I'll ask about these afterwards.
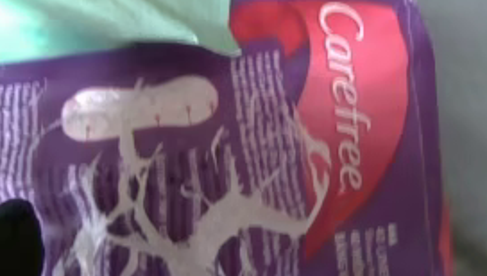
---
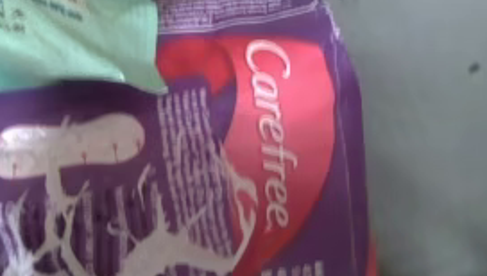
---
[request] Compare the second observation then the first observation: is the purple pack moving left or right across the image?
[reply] right
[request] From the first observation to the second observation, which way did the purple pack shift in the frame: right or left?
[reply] left
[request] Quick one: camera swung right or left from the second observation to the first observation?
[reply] left
